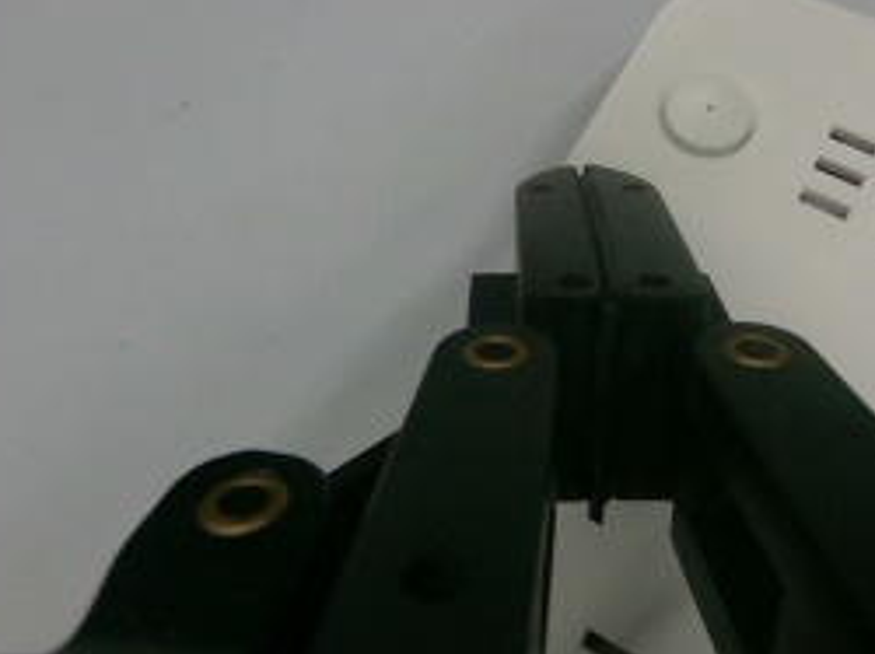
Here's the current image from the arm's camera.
(1) Is the round button @ column 708, row 103 more than 1 inch in width?
Solution: nope
